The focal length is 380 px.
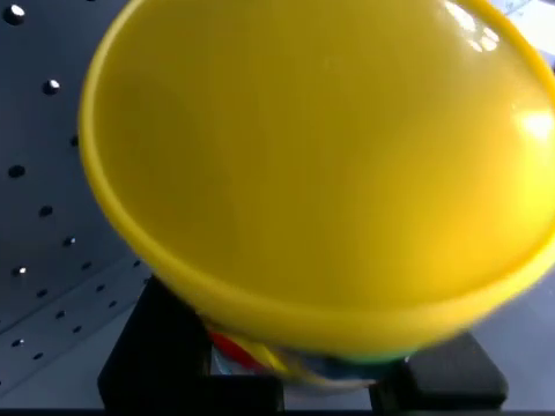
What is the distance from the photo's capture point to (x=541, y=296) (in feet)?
0.868

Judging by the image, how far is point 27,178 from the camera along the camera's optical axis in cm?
17.0

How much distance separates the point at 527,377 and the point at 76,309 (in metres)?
0.275

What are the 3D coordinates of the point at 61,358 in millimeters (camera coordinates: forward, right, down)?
(231, -138, 97)

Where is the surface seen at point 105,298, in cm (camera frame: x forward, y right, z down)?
(24.1, -11.3, 6.0)

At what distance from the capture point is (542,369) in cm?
23.3

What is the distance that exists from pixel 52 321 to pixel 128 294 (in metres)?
0.049

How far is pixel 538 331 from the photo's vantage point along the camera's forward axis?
249 millimetres

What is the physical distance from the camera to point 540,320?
0.831ft

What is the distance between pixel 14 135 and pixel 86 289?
10.8 cm

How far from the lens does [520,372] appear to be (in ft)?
0.760

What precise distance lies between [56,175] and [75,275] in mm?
69

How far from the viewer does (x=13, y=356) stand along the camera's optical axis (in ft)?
0.701

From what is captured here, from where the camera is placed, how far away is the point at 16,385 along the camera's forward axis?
0.222 metres

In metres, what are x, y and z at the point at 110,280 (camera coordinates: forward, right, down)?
(0.236, -0.107, 0.047)

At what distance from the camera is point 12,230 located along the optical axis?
0.580ft
